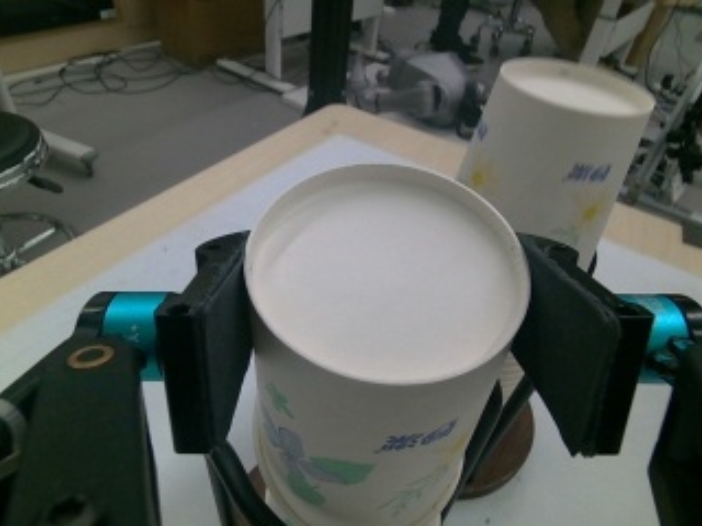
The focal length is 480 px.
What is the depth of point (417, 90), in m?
1.830
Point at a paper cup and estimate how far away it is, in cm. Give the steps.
Position in the image: (558, 132)
Edge pixels: (481, 122), (621, 179)
Size in pixels = √((621 - 481)² + (179 - 122)²) = 151 px
Physical size ≈ 5.2 cm
Distance = focal length × physical size / size in pixels = 480 × 5.2 / 151 = 16.5 cm
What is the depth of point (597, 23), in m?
2.229
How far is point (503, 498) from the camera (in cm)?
25.5
